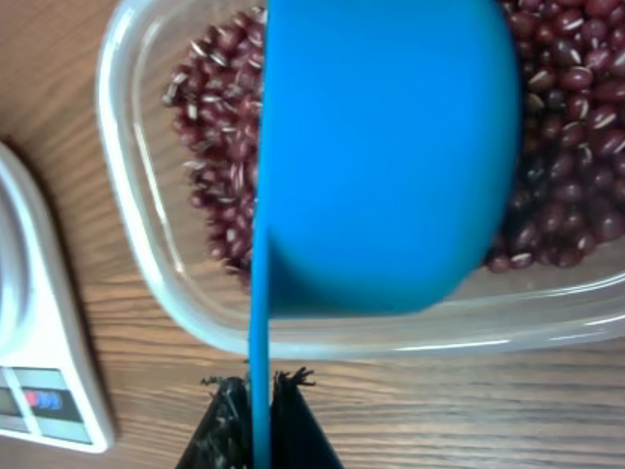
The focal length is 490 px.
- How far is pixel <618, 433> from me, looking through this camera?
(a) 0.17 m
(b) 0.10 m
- a
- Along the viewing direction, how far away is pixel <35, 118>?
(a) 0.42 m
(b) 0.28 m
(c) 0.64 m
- b
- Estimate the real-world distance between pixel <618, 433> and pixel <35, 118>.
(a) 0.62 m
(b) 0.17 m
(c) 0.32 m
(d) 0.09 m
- c
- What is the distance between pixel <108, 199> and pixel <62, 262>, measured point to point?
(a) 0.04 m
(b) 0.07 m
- b
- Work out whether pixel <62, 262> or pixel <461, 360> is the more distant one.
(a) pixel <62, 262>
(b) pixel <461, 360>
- a
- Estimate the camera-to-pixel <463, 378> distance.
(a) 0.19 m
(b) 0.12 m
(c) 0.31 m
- a
